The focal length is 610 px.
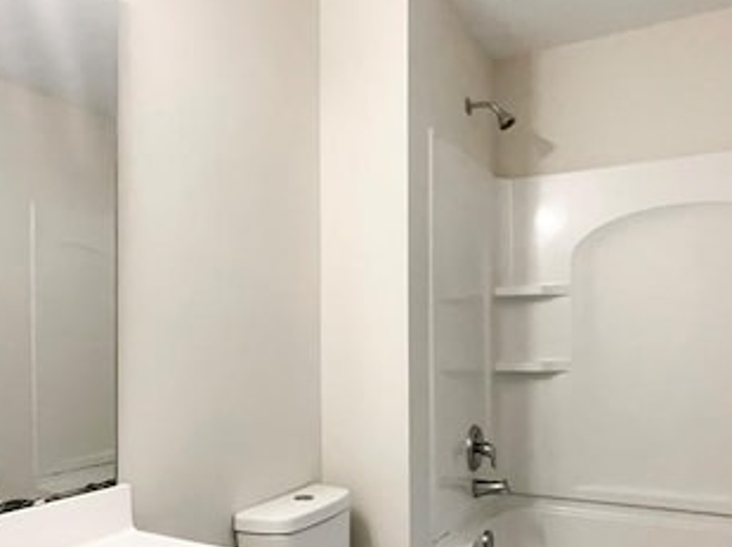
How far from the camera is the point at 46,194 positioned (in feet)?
4.17

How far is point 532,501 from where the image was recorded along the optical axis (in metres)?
2.59

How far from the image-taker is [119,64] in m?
1.44

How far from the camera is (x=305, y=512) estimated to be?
1649 millimetres

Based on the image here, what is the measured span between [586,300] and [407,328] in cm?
110

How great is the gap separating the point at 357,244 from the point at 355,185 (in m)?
0.20

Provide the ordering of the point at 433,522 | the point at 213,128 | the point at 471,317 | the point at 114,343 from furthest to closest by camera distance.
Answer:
1. the point at 471,317
2. the point at 433,522
3. the point at 213,128
4. the point at 114,343

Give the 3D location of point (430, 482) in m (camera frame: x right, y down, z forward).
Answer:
(0.22, 0.73, 2.02)

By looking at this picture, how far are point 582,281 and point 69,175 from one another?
208 centimetres

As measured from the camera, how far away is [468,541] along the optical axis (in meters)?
2.17

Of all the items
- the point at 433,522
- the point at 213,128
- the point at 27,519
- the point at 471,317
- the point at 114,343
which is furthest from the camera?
the point at 471,317

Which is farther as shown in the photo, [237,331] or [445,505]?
[445,505]

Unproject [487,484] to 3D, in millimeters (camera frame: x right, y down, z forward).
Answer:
(480, 848, 2340)

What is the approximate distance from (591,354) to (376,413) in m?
1.16

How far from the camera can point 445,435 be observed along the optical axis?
84.5 inches

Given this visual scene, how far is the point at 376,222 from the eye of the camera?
2.01 meters

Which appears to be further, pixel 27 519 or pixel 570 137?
pixel 570 137

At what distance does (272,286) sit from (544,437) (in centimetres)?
148

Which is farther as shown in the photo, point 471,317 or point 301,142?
point 471,317

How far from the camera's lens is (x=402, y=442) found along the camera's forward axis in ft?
6.16

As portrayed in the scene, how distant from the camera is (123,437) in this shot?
1340 millimetres

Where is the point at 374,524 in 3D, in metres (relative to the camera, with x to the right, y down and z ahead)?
(0.03, 0.82, 1.89)

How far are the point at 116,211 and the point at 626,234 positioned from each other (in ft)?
6.76
